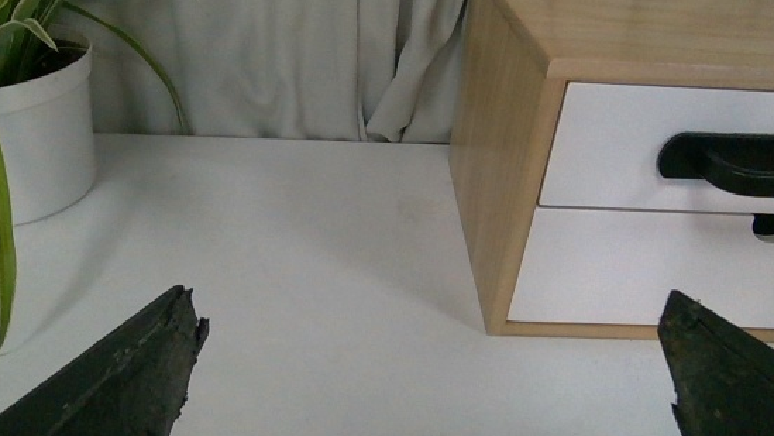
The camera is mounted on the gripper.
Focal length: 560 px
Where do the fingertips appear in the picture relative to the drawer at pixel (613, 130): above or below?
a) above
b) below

b) below

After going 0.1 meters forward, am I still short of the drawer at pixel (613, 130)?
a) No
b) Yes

b) Yes

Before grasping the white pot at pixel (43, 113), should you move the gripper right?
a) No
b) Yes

a) No

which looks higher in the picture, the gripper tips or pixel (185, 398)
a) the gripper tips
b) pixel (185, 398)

a) the gripper tips

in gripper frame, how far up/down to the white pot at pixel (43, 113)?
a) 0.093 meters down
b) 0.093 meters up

a) 0.093 meters down

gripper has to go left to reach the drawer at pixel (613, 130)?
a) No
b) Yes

a) No

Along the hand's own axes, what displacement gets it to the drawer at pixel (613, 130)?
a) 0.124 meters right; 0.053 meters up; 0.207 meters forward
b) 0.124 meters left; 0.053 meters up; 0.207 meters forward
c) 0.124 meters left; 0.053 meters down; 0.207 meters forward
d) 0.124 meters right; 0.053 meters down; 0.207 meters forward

d) 0.124 meters right; 0.053 meters down; 0.207 meters forward

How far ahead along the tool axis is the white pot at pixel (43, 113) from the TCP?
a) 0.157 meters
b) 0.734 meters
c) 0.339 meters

c) 0.339 meters

